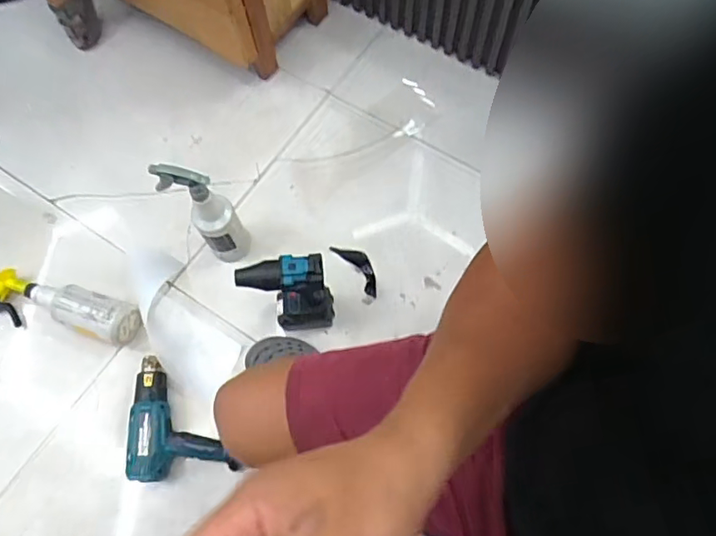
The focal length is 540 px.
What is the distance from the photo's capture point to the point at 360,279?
113.3 centimetres

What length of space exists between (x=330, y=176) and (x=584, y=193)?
2.960 ft

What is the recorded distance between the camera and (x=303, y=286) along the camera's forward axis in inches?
35.33

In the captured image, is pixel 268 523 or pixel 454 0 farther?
pixel 454 0

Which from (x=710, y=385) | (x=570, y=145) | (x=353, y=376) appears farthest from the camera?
(x=353, y=376)

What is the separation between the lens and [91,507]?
0.991 m

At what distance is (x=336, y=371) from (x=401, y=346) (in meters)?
0.080

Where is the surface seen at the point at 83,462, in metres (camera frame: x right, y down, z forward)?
(-0.515, 0.365, 1.014)

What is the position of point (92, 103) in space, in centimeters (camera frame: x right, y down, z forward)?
(-68.2, -42.3, 138.7)

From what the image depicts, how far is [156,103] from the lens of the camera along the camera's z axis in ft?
4.645

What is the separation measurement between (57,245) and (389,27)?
0.929m

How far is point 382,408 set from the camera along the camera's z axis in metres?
0.551

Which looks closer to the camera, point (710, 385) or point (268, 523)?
point (268, 523)

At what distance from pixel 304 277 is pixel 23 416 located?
642 millimetres

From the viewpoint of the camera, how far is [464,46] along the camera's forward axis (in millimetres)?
1269

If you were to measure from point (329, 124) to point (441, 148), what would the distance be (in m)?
0.271

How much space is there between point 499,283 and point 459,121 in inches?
38.73

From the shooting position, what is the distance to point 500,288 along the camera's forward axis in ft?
1.209

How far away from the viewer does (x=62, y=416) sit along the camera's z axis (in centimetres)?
103.9

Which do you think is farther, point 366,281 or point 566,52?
point 366,281

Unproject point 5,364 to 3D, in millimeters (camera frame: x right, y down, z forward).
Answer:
(-717, 197, 1097)

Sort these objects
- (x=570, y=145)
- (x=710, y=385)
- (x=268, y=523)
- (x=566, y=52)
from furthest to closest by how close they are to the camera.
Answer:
(x=710, y=385), (x=570, y=145), (x=566, y=52), (x=268, y=523)

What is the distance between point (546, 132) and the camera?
0.356 meters
